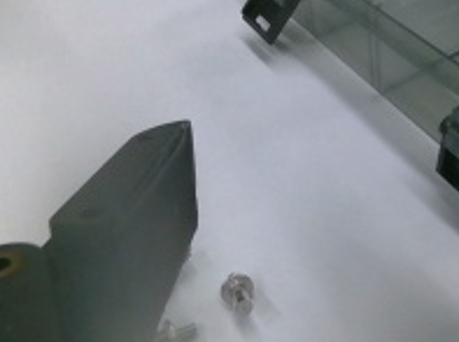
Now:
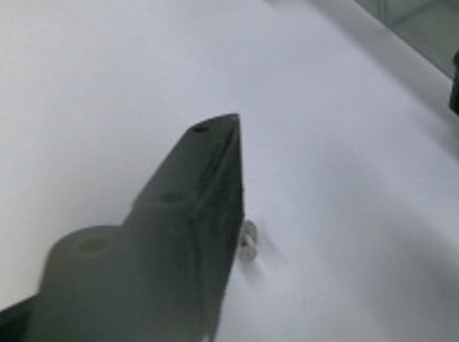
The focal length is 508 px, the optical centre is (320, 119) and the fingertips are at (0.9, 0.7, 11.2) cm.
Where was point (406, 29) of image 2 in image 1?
[397, 95]
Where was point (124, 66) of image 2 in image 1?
[130, 123]
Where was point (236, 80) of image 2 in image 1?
[236, 139]
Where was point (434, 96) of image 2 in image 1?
[423, 160]
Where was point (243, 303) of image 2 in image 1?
out of view
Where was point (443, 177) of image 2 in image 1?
[432, 238]
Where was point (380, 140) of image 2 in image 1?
[373, 200]
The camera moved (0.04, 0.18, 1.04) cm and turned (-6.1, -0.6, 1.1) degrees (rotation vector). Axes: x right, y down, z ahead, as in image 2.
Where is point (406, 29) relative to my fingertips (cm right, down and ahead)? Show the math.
In image 1: (397, 95)
Lens distortion: small
Without the rotation = (397, 95) rotated by (6.1, 0.6, -1.1) degrees = (402, 39)
Parallax in y = 39 − 29 = 10 px
Pixels from centre = 39 − 119 = -80 px
Depth = (focal length × move down − pixels from centre × move ahead) / parallax = (508 × 0.18 − (-80) × 1.04) / 10 = (91.44 − (-83.2)) / 10 = 174.64 / 10 = 17.5 cm
Right of the camera = (x − centre x) × depth / focal length = (406 − 320) × 17.5 / 508 = 3.0 cm
Down from the camera = (y − centre y) × depth / focal length = (29 − 119) × 17.5 / 508 = -3.1 cm
Offset = (right, down, depth) − fingertips = (3.0, -3.1, 17.5) − (0.9, 0.7, 11.2) = (2.1, -3.8, 6.3) cm
Between the fingers? no
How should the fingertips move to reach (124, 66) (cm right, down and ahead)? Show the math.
In image 1: (130, 123)
Lens distortion: small
Without the rotation = (130, 123) rotated by (6.1, 0.6, -1.1) degrees = (135, 72)
Parallax in x = 135 − 124 = 11 px
Pixels from centre = 135 − 320 = -185 px
Depth = (focal length × move right − pixels from centre × move ahead) / parallax = (508 × 0.04 − (-185) × 1.04) / 11 = (20.32 − (-192.4)) / 11 = 212.72 / 11 = 19.3 cm
Right of the camera = (x − centre x) × depth / focal length = (124 − 320) × 19.3 / 508 = -7.4 cm
Down from the camera = (y − centre y) × depth / focal length = (66 − 119) × 19.3 / 508 = -2.0 cm
Offset = (right, down, depth) − fingertips = (-7.4, -2.0, 19.3) − (0.9, 0.7, 11.2) = (-8.3, -2.7, 8.1) cm
Between the fingers? no
